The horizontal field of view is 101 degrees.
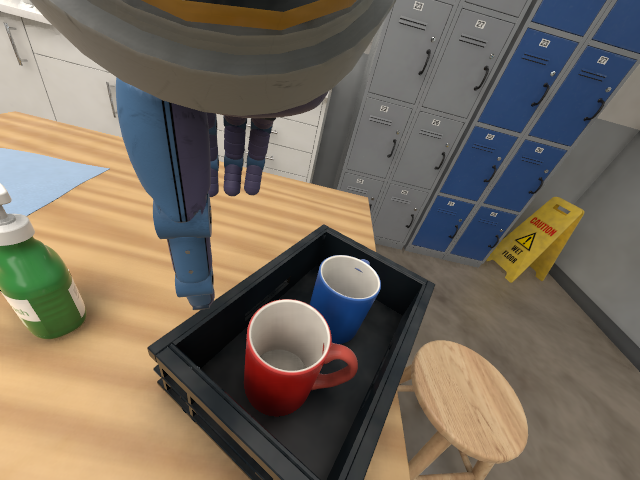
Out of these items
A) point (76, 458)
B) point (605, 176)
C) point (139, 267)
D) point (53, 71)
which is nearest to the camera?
point (76, 458)

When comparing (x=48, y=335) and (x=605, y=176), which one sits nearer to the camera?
(x=48, y=335)

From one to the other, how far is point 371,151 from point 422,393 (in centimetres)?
130.0

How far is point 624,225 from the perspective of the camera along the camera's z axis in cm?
175.5

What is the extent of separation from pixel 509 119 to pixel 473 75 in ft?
1.06

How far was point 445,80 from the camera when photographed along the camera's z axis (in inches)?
52.96

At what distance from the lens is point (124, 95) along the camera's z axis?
0.09 meters

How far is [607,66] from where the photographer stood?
1260 millimetres

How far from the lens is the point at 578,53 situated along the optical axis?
124.2cm

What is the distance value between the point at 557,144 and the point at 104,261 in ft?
6.73

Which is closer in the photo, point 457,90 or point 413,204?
point 457,90

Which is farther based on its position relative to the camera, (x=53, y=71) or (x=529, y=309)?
(x=529, y=309)

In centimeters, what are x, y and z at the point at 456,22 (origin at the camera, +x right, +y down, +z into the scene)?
(63.0, -100.4, 121.6)

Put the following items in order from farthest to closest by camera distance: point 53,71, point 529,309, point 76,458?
point 529,309 > point 53,71 > point 76,458

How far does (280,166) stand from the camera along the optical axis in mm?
1544

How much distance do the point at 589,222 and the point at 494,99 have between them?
1.40 m

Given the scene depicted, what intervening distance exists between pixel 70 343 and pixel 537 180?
2.11m

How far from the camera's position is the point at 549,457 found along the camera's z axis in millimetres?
1030

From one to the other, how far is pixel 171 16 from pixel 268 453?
0.24 meters

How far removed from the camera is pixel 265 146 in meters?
0.21

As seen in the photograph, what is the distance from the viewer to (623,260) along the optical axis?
67.59 inches

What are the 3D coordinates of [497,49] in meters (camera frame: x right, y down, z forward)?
(0.847, -0.909, 1.258)

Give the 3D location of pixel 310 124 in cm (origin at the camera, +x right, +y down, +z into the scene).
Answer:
(-5.0, -61.3, 139.8)
